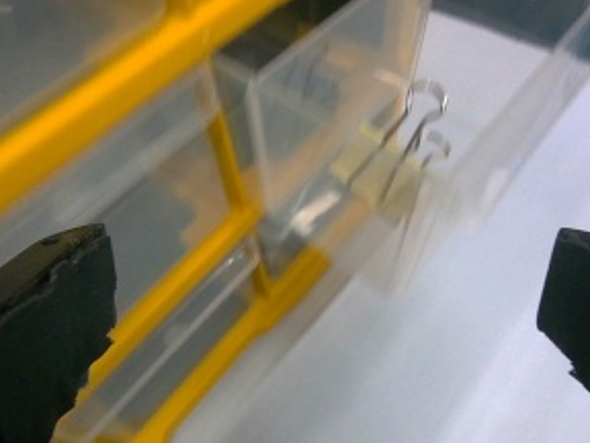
Is the gap between the camera and the spot at (316, 89) smaller than 0.1 m?
Answer: Nope.
Which has the lower depth value, the pale binder clip at pixel (382, 171) or the spot at (390, 286)?
Answer: pale binder clip at pixel (382, 171)
How far off is the spot at (332, 42) from whoever took this picture? (in m) A rough figure will do.
Answer: 0.16
As seen in the photo, which lies farther from the camera: the spot at (232, 415) or the spot at (584, 290)?
Answer: spot at (232, 415)
Which one's nearer, the spot at (498, 64) or the spot at (220, 142)?
Answer: spot at (220, 142)
